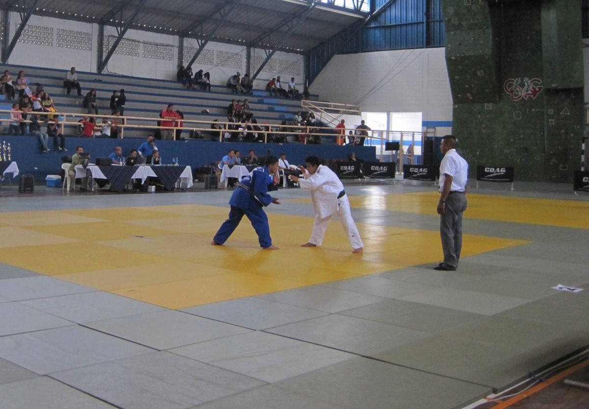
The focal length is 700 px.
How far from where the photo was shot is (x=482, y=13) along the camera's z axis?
32.4 metres

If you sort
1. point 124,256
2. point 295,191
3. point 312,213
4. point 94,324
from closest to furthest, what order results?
point 94,324 < point 124,256 < point 312,213 < point 295,191

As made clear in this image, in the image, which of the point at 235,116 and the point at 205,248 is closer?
the point at 205,248

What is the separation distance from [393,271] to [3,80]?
78.9ft

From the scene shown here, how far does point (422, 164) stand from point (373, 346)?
36.2 m

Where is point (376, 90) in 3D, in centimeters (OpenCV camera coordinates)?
(550, -770, 4706)

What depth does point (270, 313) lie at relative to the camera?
298 inches

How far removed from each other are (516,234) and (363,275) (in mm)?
6276

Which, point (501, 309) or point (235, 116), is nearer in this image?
point (501, 309)

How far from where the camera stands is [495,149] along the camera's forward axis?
3525 centimetres

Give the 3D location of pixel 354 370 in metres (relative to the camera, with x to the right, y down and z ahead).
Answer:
(0.49, 1.34, 5.67)

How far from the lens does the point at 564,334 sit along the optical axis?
6867 millimetres

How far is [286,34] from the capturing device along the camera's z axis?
4450cm

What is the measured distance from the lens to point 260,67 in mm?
45781

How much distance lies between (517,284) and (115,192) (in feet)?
56.1

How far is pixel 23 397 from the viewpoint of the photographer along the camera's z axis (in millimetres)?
4863

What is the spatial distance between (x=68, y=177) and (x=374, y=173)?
15.5 m

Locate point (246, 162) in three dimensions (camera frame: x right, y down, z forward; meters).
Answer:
(-2.02, -1.76, 29.53)

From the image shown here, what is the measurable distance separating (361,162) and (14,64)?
1787 cm

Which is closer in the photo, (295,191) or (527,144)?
(295,191)

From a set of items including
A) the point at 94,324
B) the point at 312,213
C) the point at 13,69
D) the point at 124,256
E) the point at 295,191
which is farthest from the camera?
the point at 13,69

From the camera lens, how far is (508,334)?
684 centimetres

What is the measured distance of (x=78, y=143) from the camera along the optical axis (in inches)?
1038
